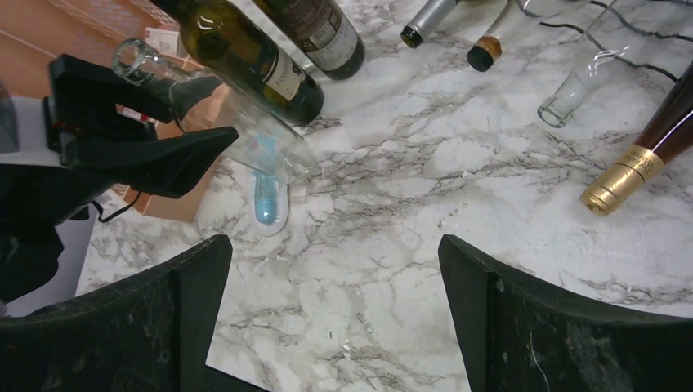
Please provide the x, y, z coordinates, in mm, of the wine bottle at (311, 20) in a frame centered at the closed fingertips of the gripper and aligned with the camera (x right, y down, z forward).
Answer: -37, -222, 255
